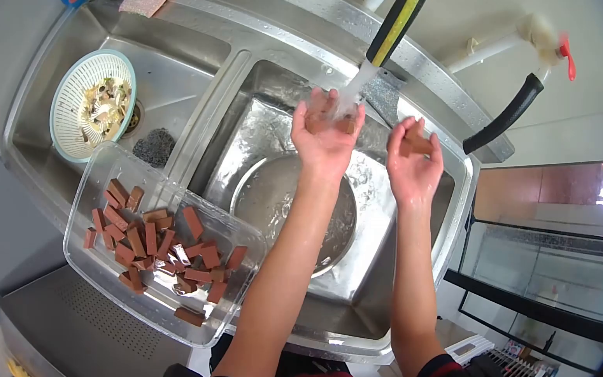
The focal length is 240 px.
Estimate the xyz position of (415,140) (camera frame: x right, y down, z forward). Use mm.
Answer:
(157, -63, 296)

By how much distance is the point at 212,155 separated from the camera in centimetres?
55.3

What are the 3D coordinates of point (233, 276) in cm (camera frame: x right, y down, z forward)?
(-10.5, 14.1, 34.9)

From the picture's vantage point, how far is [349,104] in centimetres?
27.5

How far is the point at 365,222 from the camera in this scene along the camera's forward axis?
0.638 metres

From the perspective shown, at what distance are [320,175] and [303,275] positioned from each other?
12.3 centimetres

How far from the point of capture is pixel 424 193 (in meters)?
0.290

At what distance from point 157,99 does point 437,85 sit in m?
0.647

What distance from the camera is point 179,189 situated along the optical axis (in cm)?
34.4

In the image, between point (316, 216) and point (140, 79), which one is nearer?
point (316, 216)

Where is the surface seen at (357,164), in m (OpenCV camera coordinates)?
(0.148, -0.062, 0.617)

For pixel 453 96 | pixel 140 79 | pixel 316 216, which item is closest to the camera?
pixel 316 216

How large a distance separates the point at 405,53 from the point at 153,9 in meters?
0.483

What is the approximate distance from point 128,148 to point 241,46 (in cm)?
38.7

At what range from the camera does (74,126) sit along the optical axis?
424 mm

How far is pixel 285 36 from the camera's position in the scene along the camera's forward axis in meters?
0.372

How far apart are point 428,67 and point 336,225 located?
372 millimetres

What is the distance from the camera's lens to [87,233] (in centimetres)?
28.1

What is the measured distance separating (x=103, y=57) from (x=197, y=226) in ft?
1.741

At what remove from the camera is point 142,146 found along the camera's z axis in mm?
477

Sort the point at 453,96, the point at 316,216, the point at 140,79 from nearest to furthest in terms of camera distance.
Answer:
1. the point at 316,216
2. the point at 453,96
3. the point at 140,79

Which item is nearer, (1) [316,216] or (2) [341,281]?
(1) [316,216]
